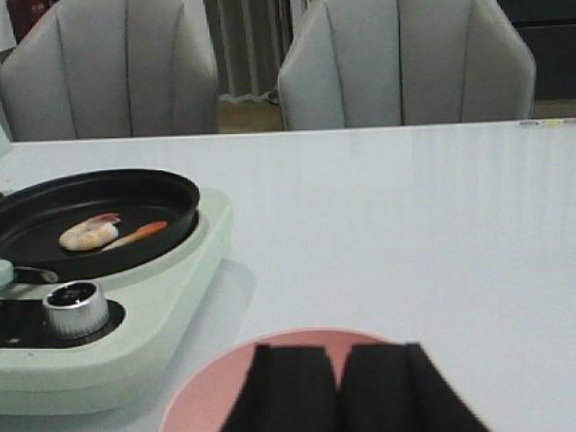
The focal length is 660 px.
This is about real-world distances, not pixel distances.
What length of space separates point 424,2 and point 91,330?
1104 mm

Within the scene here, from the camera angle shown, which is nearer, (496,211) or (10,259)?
(10,259)

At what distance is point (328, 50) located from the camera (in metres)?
1.293

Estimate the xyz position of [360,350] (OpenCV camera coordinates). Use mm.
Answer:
(12, 23, 110)

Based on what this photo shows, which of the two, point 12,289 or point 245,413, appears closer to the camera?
point 245,413

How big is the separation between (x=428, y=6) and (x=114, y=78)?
2.338 feet

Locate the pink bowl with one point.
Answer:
(216, 413)

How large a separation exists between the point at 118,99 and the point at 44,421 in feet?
3.979

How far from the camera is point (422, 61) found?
1.299m

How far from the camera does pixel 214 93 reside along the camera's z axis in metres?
1.374

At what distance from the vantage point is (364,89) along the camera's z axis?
1318mm

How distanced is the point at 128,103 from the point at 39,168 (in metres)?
0.701

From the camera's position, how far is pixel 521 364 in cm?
41.8

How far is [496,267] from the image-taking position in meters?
0.532

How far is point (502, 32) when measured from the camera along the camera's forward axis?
3.938 feet

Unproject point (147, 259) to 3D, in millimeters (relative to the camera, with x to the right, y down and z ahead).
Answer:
(-97, 30, 461)

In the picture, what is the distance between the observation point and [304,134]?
36.38 inches

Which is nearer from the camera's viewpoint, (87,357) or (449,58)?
(87,357)
